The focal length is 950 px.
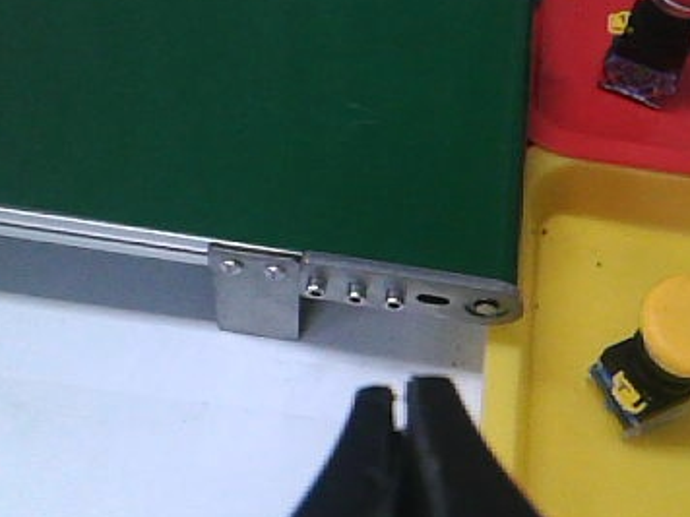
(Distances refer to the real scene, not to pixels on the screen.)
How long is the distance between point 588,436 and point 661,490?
0.034 meters

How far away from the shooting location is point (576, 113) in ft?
1.493

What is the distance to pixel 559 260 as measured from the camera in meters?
0.419

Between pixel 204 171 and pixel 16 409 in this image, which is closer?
pixel 204 171

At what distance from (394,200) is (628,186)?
4.90 inches

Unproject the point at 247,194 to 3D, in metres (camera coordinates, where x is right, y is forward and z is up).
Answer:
(-0.035, 0.348, 0.023)

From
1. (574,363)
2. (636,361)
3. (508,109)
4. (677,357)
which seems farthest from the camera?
(574,363)

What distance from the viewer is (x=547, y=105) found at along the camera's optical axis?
1.499ft

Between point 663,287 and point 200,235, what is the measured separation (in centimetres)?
16.4

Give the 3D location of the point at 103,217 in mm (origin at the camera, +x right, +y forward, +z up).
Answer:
(-85, 342, 15)

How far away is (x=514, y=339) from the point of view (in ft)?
1.214

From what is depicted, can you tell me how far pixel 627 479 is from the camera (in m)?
0.374

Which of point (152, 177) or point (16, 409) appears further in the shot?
point (16, 409)

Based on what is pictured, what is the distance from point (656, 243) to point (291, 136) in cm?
17.6

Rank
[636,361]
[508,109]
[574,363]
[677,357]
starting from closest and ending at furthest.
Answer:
[677,357]
[636,361]
[508,109]
[574,363]

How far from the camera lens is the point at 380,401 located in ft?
0.372

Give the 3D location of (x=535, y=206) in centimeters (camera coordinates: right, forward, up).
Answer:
(8.4, 41.6, 2.3)

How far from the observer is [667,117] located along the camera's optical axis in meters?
0.456

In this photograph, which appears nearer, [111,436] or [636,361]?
[636,361]

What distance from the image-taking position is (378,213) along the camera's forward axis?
13.65 inches

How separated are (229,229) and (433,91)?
0.100 meters

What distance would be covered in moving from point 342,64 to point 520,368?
13.9 centimetres

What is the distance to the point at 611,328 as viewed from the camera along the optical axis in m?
0.404
